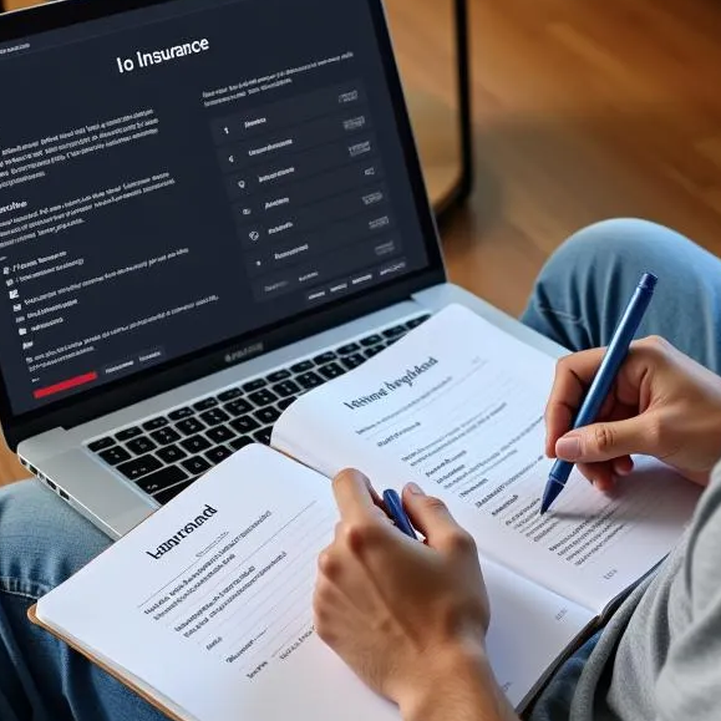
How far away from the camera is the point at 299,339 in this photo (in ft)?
4.45

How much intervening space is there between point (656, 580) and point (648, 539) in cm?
13

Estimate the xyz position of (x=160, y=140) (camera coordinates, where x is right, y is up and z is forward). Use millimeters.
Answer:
(-164, 180, 1270)

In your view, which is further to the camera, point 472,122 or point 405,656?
point 472,122

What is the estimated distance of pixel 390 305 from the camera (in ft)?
4.61

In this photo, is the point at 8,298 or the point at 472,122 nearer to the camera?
the point at 8,298

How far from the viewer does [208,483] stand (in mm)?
1100

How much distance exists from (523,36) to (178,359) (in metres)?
2.04

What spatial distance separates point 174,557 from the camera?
1.05 metres

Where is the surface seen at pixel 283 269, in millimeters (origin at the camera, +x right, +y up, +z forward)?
(-66, 79, 1335)

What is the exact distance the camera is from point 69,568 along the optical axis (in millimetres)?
1097

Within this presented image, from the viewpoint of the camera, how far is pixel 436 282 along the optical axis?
142 cm

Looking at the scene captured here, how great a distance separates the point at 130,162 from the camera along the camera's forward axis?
1.26m

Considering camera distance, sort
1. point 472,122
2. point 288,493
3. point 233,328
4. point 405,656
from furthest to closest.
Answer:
point 472,122, point 233,328, point 288,493, point 405,656

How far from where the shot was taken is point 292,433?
1178 millimetres

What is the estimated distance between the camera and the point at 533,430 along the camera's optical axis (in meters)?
1.19

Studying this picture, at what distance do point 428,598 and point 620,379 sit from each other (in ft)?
0.93

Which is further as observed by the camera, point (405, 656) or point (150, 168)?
point (150, 168)

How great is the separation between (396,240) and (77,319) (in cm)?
31

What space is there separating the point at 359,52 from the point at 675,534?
534 mm

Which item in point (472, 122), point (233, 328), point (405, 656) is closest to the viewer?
point (405, 656)

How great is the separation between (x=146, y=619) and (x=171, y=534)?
7cm

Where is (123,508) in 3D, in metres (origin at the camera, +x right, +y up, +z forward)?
(-0.18, -0.11, 1.16)
